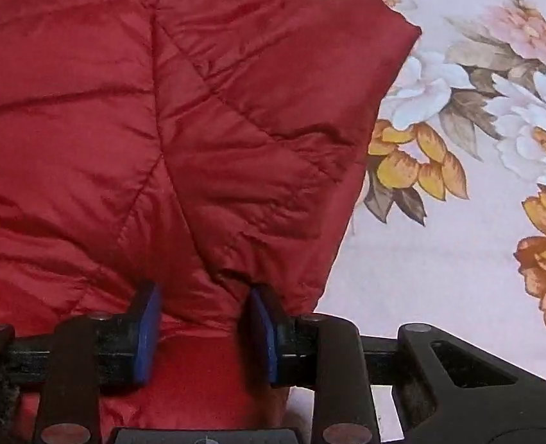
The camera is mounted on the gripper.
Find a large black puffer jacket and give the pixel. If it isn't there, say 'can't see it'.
can't see it
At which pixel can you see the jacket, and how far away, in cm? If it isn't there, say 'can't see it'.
(111, 97), 17 cm
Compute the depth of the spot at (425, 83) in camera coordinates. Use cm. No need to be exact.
29
